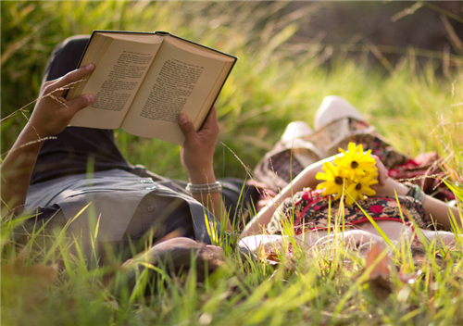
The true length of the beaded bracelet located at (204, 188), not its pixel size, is 6.4 cm.
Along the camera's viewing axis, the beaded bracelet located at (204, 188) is 97.5 cm out.
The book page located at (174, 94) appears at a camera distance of 91.8 cm.
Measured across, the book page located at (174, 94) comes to 12.2 cm.
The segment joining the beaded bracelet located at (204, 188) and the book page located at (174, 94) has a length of 17.6 cm.
